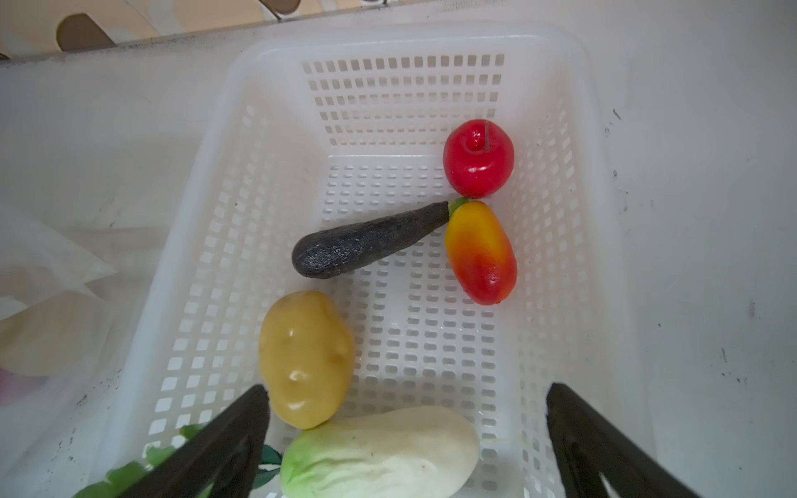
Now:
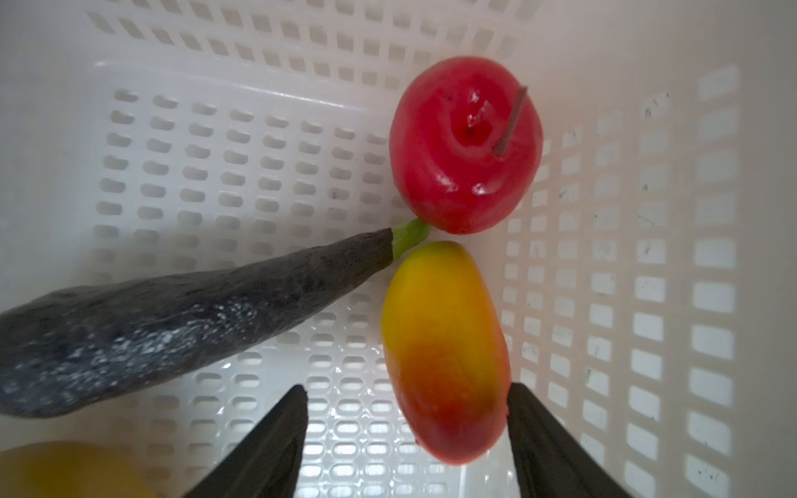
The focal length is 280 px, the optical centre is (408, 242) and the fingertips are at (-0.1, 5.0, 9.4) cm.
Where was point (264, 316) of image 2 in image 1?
[393, 234]
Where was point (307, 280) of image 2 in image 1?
[410, 218]
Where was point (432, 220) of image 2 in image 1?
[466, 193]
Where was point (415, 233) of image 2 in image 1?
[459, 202]
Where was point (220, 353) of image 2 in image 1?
[378, 252]
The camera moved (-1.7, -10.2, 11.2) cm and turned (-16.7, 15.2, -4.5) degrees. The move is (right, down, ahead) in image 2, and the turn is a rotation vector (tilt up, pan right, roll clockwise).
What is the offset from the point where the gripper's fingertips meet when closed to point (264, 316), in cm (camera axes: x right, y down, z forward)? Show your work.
In image 1: (393, 234)
Lens distortion: small
With the camera's turn undone = (393, 234) rotated by (16.7, -15.2, 4.5) degrees = (316, 142)
Shift in y = 142 − 316 = -174 px
Pixels from centre = 142 − 242 = -100 px
Depth = (focal length × move down − pixels from centre × move ahead) / shift = (280 × (-10.2) − (-100) × 11.2) / (-174) = (-2856 − (-1120)) / (-174) = -1736 / (-174) = 10.0 cm
Right of the camera ≈ -5.2 cm
Down from the camera ≈ 2.5 cm
Offset = (right, down, depth) − fingertips = (-5.2, 2.5, 10.0) − (-0.1, 5.0, 9.4) = (-5.1, -2.5, 0.6) cm
Between the fingers? no
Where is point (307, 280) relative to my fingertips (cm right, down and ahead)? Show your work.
In image 1: (410, 218)
Lens distortion: small
With the camera's turn undone = (410, 218) rotated by (16.7, -15.2, 4.5) degrees = (337, 125)
Shift in y = 125 − 280 = -155 px
Pixels from centre = 125 − 242 = -117 px
Depth = (focal length × move down − pixels from centre × move ahead) / shift = (280 × (-10.2) − (-117) × 11.2) / (-155) = (-2856 − (-1310.4)) / (-155) = -1545.6 / (-155) = 10.0 cm
Right of the camera = (x − centre x) × depth / focal length = (307 − 408) × 10.0 / 280 = -3.6 cm
Down from the camera = (y − centre y) × depth / focal length = (280 − 242) × 10.0 / 280 = 1.4 cm
Offset = (right, down, depth) − fingertips = (-3.6, 1.4, 10.0) − (-0.1, 5.0, 9.4) = (-3.5, -3.6, 0.6) cm
Between the fingers? no
